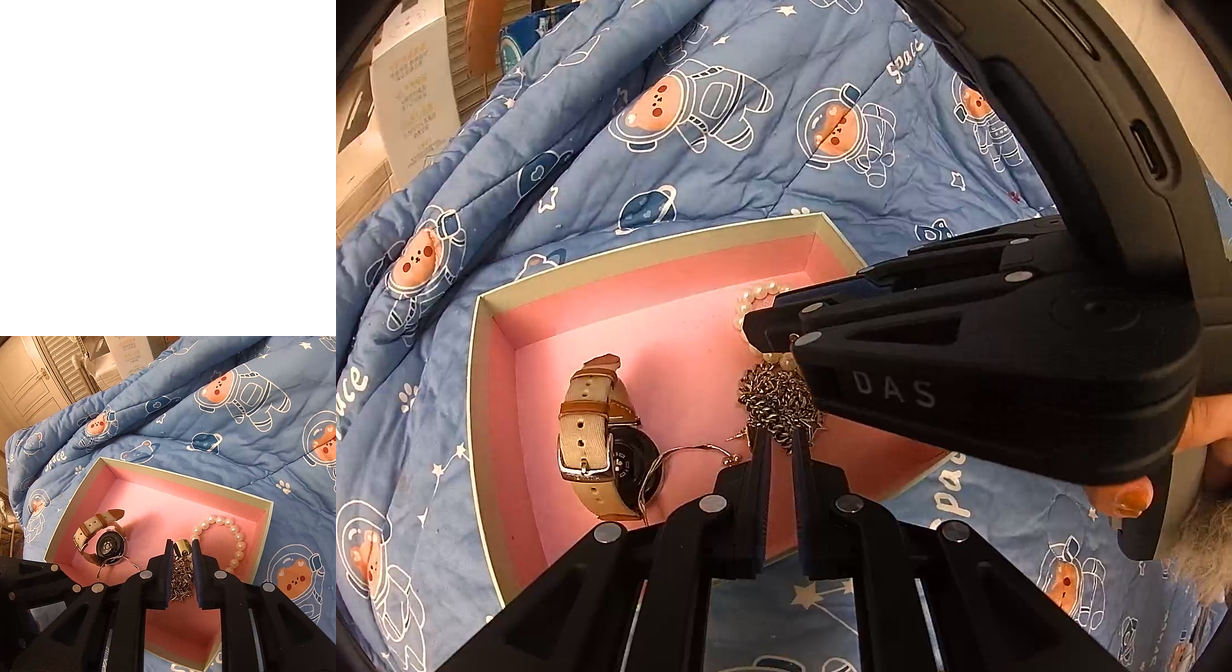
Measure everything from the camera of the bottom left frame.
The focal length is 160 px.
[request] Find the real distance, not the image one, between the spot at (205,568) and the spot at (284,426). Give it in m.
[reply] 0.164
[request] How far from the spot at (106,530) is the spot at (280,420)? Give it in m.
[reply] 0.237
[request] Between the spot at (253,512) and the spot at (102,595), how far is it? Give it in m.
[reply] 0.138
[request] Determine whether the spot at (284,426) is positioned at a distance of less than 0.3 metres from the camera. True or false?
[reply] true
[request] Work out whether the spot at (106,530) or the spot at (280,420) is the more distant one.
[reply] spot at (106,530)
[request] Depth reading at the spot at (253,512)? Give it in m.
[reply] 0.135
[request] Could you estimate how much farther the spot at (142,471) is from the camera than the spot at (102,595)? Give it in m.
[reply] 0.102
